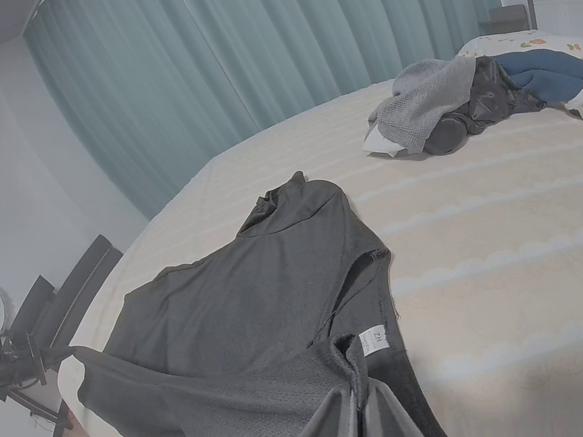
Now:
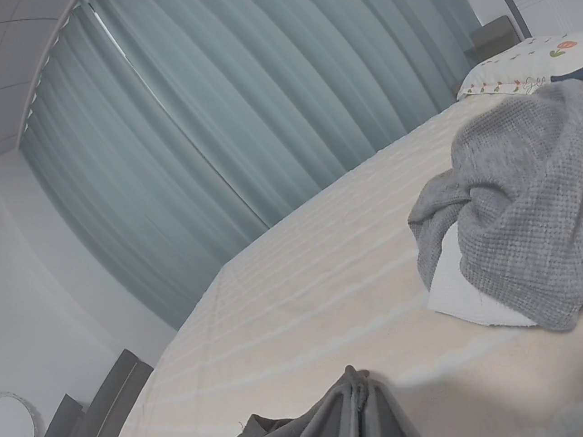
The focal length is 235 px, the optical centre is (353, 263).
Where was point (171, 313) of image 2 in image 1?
[146, 203]
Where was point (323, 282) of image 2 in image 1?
[308, 151]
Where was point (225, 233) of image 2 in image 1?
[219, 132]
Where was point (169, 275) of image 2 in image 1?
[154, 166]
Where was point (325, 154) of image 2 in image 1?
[327, 77]
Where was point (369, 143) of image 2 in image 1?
[368, 75]
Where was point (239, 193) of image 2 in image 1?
[240, 95]
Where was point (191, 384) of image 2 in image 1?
[190, 219]
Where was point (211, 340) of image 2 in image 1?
[208, 195]
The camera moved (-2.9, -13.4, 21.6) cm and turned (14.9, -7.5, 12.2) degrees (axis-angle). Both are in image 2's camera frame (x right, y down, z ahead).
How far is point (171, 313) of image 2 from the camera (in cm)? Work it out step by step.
Match in image 1: (146, 203)
Lens distortion: too large to triangulate
Depth by eye ≈ 188.1 cm
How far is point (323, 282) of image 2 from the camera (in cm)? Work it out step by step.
Match in image 1: (308, 151)
Lens distortion: too large to triangulate
Depth by eye ≈ 37.5 cm
